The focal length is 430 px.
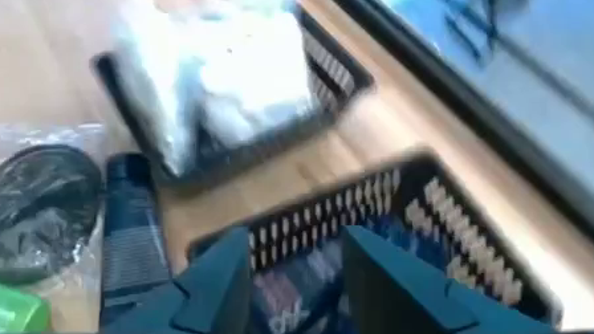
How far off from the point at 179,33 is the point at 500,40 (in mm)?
1780

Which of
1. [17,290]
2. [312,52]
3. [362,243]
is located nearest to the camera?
[362,243]

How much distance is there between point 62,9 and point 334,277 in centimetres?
33.5

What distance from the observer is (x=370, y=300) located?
0.283 feet

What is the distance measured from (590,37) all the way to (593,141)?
1.891 ft

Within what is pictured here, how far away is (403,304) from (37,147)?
0.946ft

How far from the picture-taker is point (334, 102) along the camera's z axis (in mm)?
278

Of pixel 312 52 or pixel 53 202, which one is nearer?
pixel 53 202

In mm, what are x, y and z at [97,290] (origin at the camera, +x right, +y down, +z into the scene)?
(-116, 72, 241)

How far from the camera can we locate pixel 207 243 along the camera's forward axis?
0.698ft

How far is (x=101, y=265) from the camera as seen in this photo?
24.9cm

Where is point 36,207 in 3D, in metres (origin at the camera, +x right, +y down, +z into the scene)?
(-0.163, 0.025, 0.255)

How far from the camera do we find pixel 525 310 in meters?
0.227

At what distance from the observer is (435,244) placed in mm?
258

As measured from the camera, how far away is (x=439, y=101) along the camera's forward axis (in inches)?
14.22

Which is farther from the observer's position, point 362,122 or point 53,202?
point 362,122

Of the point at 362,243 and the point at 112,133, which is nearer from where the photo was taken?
the point at 362,243

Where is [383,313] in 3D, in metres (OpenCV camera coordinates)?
(0.016, 0.027, 0.081)

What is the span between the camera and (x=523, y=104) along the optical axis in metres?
1.572

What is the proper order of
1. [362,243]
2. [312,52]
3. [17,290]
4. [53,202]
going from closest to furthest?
[362,243] → [17,290] → [53,202] → [312,52]

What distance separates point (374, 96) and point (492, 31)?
151.3 centimetres

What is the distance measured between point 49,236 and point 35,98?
0.124 metres

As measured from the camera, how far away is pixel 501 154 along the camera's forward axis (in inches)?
13.14
